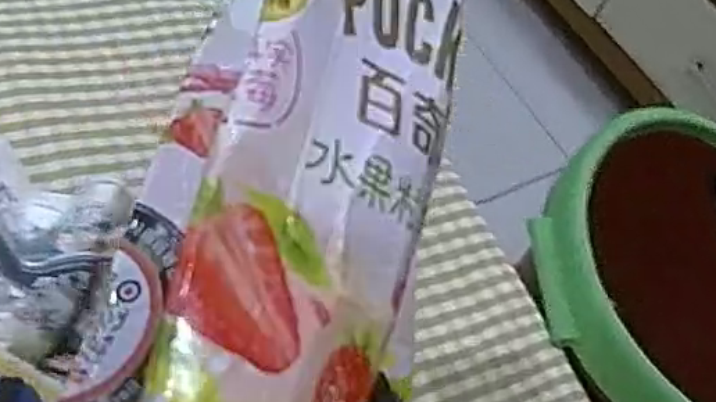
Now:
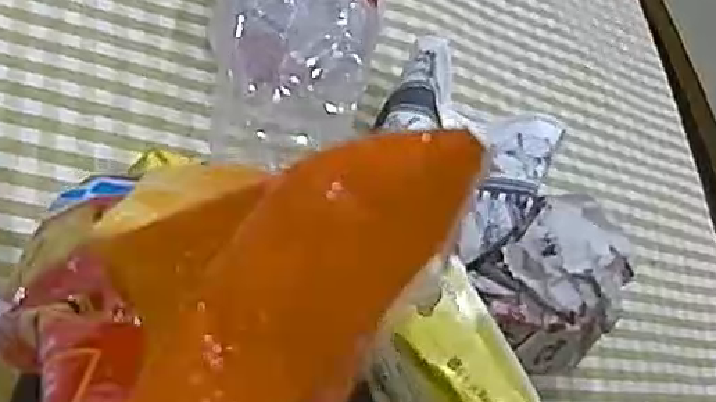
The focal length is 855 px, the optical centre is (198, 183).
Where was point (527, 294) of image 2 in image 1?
hidden
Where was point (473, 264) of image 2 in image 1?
[43, 349]
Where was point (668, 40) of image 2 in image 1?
out of view
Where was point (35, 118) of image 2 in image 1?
out of view
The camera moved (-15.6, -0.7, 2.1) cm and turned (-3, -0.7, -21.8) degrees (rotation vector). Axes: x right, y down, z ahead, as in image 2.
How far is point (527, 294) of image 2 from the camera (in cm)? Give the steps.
Match in image 1: hidden, so can't triangulate
Depth by eye ≈ 27.1 cm
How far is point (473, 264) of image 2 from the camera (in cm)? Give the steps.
Match in image 1: (43, 349)
Lens distortion: too large to triangulate
Depth by eye ≈ 27.2 cm
